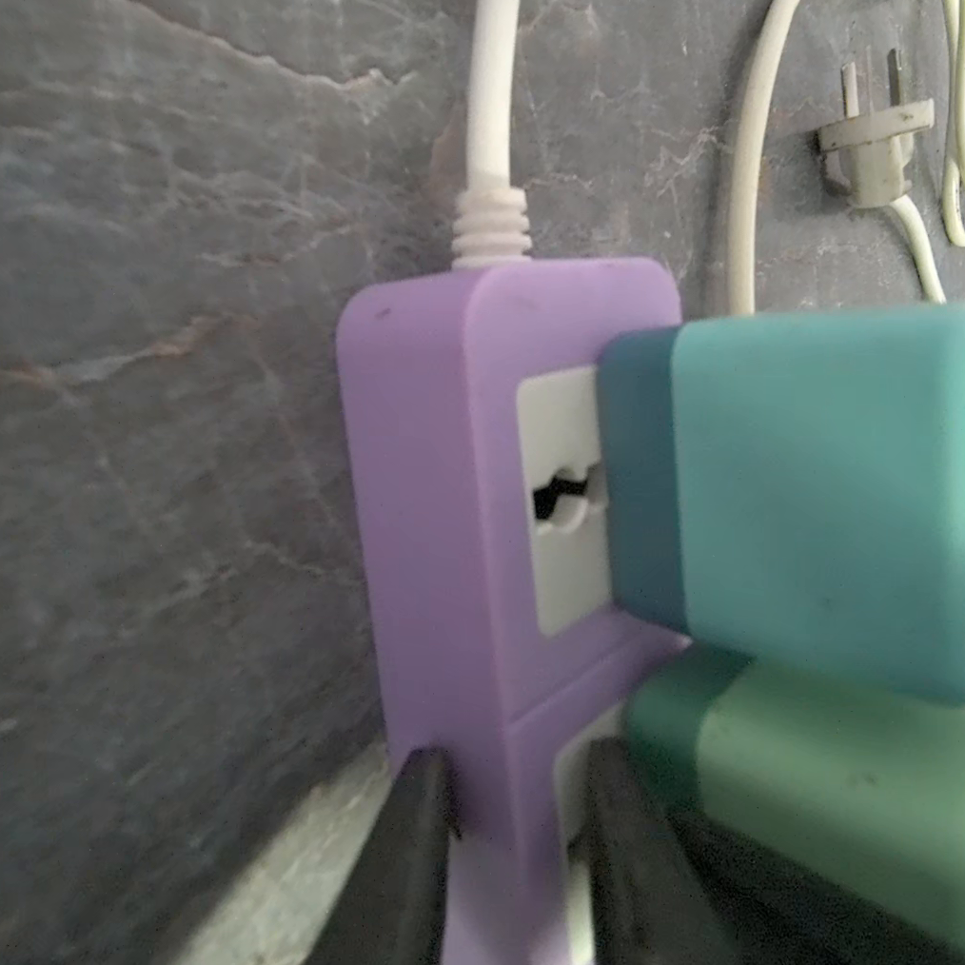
[request] To keep the teal plug seen at (810, 442) in view, which half of the photo should you cover, the right or left?
[reply] left
[request] If the photo is revealed on screen with a downward wipe, which of the teal plug seen at (810, 442) or the purple power strip seen at (493, 692) shows up first?
[reply] the teal plug
[request] Using only one horizontal arrow key, which one, right or left, walks a crosshair from the purple power strip seen at (493, 692) onto the teal plug seen at (810, 442)?
[reply] right
